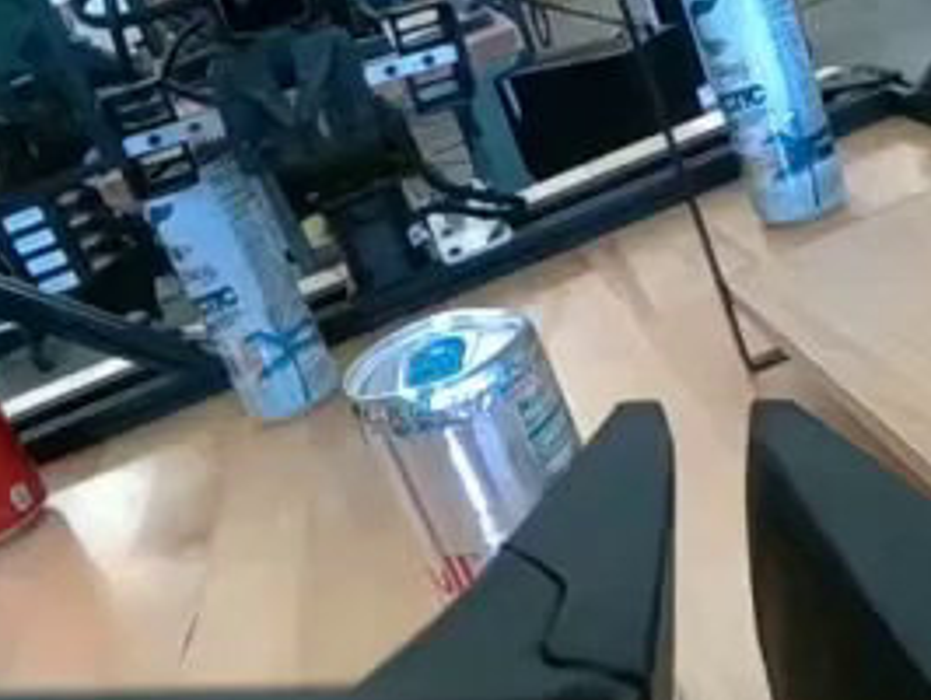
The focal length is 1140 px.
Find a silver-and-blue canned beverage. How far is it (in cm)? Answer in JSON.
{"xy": [743, 5], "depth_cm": 61.9}
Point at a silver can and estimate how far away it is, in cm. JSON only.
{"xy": [453, 386], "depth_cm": 28.1}
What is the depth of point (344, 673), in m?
0.415
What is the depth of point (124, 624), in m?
0.506
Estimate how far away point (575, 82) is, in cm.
241.5
